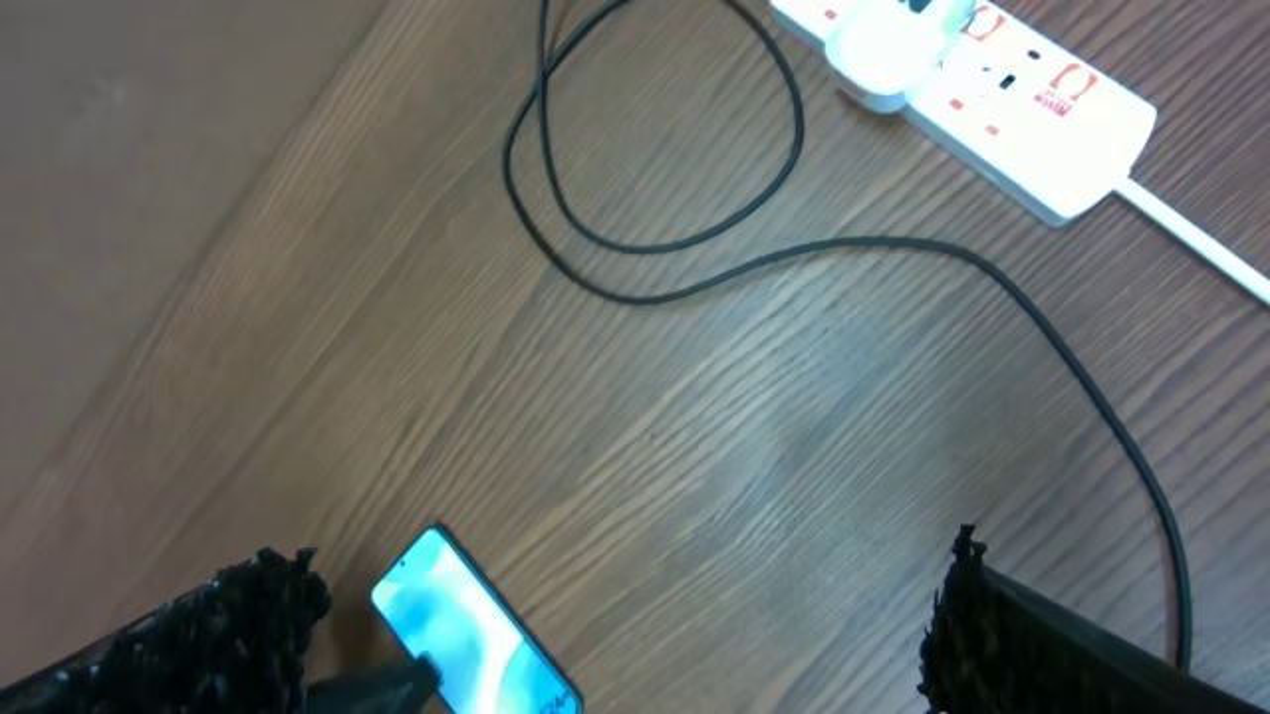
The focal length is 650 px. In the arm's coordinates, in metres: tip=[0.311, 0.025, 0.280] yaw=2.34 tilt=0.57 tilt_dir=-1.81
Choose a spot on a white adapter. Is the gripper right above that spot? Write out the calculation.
White adapter: pixel (874, 50)
Going straight down, the gripper lands at: (795, 438)
Offset right in the image ~ 0.043 m
Offset up in the image ~ 0.199 m
Image right, in the arm's axes = (cos(yaw), sin(yaw)) = (cos(2.34), sin(2.34)) = (-0.696, 0.718)
Image up, in the arm's axes = (-sin(yaw), cos(yaw)) = (-0.718, -0.696)
Move = offset right * image right + offset up * image up = 0.043 * (-0.696, 0.718) + 0.199 * (-0.718, -0.696) = (-0.173, -0.108) m
Target = tip + move = (0.311, 0.025) + (-0.173, -0.108) = (0.138, -0.083) m
Distance to move = sqrt((-0.173)**2 + (-0.108)**2) = 0.204 m
Lined up (within 0.02 m)? 0.204 >= 0.02, so no
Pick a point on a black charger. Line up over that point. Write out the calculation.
Black charger: pixel (874, 244)
Going straight down, the gripper lands at: (795, 438)
Offset right in the image ~ 0.044 m
Offset up in the image ~ 0.110 m
Image right, in the arm's axes = (cos(yaw), sin(yaw)) = (cos(2.34), sin(2.34)) = (-0.696, 0.718)
Image up, in the arm's axes = (-sin(yaw), cos(yaw)) = (-0.718, -0.696)
Move = offset right * image right + offset up * image up = 0.044 * (-0.696, 0.718) + 0.110 * (-0.718, -0.696) = (-0.110, -0.045) m
Target = tip + move = (0.311, 0.025) + (-0.110, -0.045) = (0.201, -0.020) m
Distance to move = sqrt((-0.110)**2 + (-0.045)**2) = 0.119 m
Lined up before moving (within 0.02 m)? 0.119 >= 0.02, so no
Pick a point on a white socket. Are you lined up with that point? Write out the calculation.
White socket: pixel (1013, 90)
Going straight down, the gripper lands at: (795, 438)
Offset right in the image ~ 0.110 m
Offset up in the image ~ 0.180 m
Image right, in the arm's axes = (cos(yaw), sin(yaw)) = (cos(2.34), sin(2.34)) = (-0.696, 0.718)
Image up, in the arm's axes = (-sin(yaw), cos(yaw)) = (-0.718, -0.696)
Move = offset right * image right + offset up * image up = 0.110 * (-0.696, 0.718) + 0.180 * (-0.718, -0.696) = (-0.206, -0.046) m
Target = tip + move = (0.311, 0.025) + (-0.206, -0.046) = (0.105, -0.021) m
Distance to move = sqrt((-0.206)**2 + (-0.046)**2) = 0.211 m
Lined up (within 0.02 m)? 0.211 >= 0.02, so no
